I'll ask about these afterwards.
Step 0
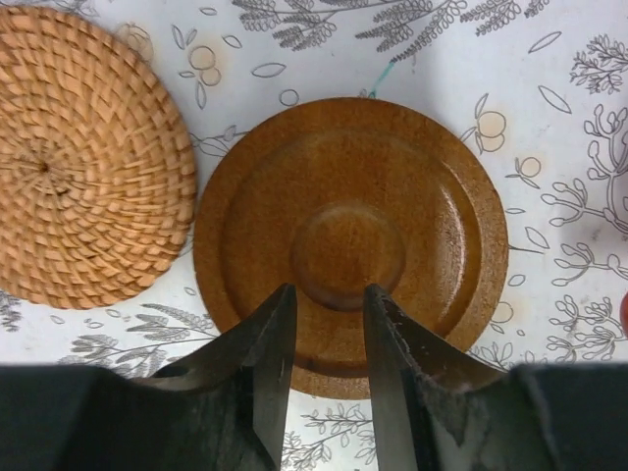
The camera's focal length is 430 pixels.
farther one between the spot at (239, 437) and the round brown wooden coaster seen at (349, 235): The round brown wooden coaster seen at (349, 235).
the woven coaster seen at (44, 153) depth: 6.2 in.
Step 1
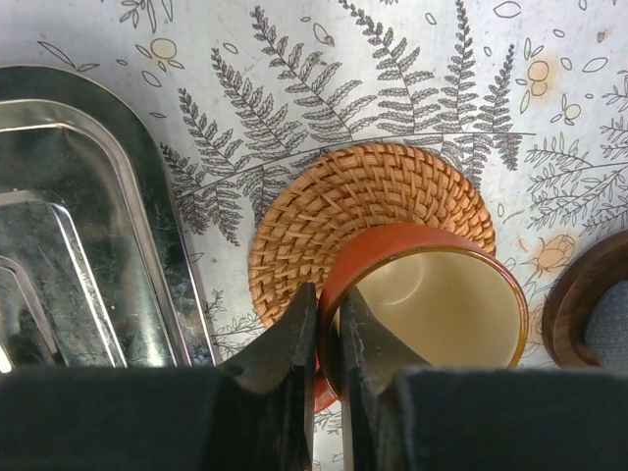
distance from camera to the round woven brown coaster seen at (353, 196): 6.6 in.
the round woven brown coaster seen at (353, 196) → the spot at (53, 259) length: 4.6 in.
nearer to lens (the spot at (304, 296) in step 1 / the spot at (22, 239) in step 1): The spot at (304, 296) in step 1.
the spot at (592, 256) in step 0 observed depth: 5.8 in.
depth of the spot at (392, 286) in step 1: 6.6 in.
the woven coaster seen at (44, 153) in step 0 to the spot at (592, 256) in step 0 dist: 7.9 in.
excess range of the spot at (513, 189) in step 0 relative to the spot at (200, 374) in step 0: 2.9 in.
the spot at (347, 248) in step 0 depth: 5.9 in.
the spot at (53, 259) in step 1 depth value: 6.5 in.
